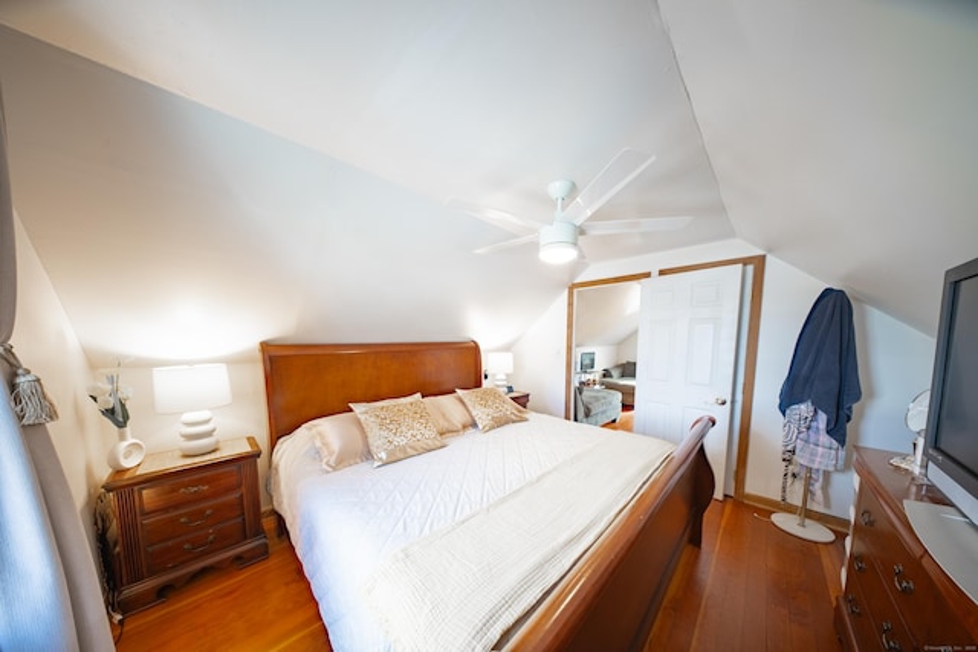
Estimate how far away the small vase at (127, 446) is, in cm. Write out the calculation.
Endpoints: (127, 426), (127, 470)
True size ≈ 24.2 cm
Size in the image = 470 − 426 = 44 px
Focal length ≈ 300 px
Depth = focal length × true size / size in the image = 300 × 24.2 / 44 = 165.0 cm
